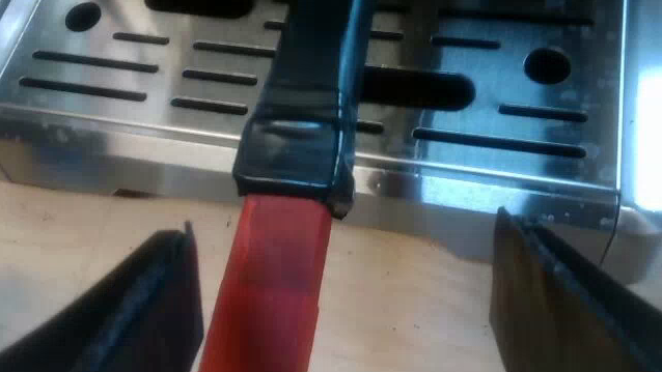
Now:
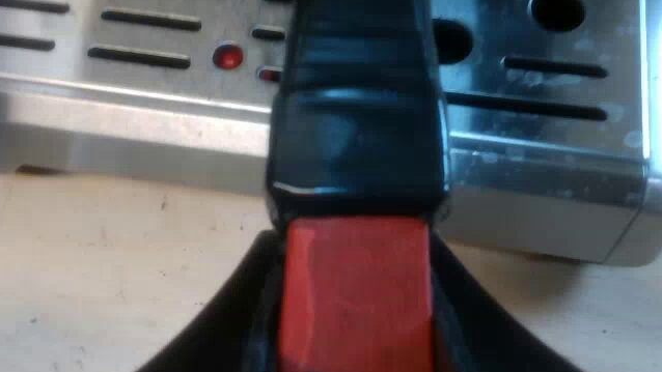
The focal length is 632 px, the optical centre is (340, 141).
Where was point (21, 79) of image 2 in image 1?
[120, 122]
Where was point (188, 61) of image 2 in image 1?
[245, 109]
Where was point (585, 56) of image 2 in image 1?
[569, 104]
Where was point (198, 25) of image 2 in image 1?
[254, 80]
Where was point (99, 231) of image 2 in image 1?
hidden
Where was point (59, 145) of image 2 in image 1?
[147, 175]
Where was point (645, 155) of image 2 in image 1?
[618, 187]
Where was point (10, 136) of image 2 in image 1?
[110, 167]
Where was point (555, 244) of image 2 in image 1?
hidden
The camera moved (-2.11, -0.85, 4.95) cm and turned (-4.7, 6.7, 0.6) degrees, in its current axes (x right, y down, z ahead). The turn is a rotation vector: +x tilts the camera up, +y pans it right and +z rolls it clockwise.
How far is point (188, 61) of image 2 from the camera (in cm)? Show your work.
Same point in image 1: (245, 109)
Lens distortion: small
With the camera's turn undone = (245, 109) rotated by (4.7, -6.7, -0.6) degrees = (166, 57)
Parallax in x = 166 − 188 = -22 px
Pixels from centre = 166 − 340 = -174 px
Depth = (focal length × move right − pixels from centre × move ahead) / parallax = (632 × (-2.11) − (-174) × 4.95) / (-22) = (-1333.52 − (-861.3)) / (-22) = -472.22 / (-22) = 21.5 cm
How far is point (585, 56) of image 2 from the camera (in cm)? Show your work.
Same point in image 1: (569, 104)
Lens distortion: small
With the camera's turn undone = (569, 104) rotated by (4.7, -6.7, -0.6) degrees = (489, 52)
Parallax in x = 489 − 585 = -96 px
Pixels from centre = 489 − 340 = 149 px
Depth = (focal length × move right − pixels from centre × move ahead) / parallax = (632 × (-2.11) − 149 × 4.95) / (-96) = (-1333.52 − 737.55) / (-96) = -2071.07 / (-96) = 21.6 cm
